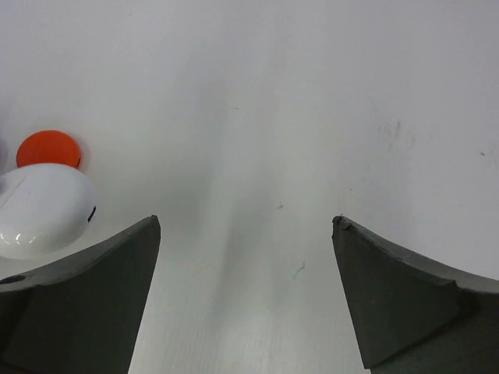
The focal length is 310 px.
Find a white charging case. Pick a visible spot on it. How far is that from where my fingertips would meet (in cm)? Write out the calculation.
Where the fingertips would meet: pixel (245, 222), depth ≈ 14.9 cm
White charging case: pixel (47, 199), depth ≈ 13.8 cm
Ahead = object depth - fingertip depth = 13.8 - 14.9 = -1.1 cm
Right of the fingertips ≈ -9.1 cm
Down from the fingertips ≈ -1.2 cm
Distance = √(ahead² + right² + down²) = √((-1.1)² + (-9.1)² + (-1.2)²) = 9.2 cm
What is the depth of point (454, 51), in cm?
35.5
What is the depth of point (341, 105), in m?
0.32
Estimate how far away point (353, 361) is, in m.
0.25
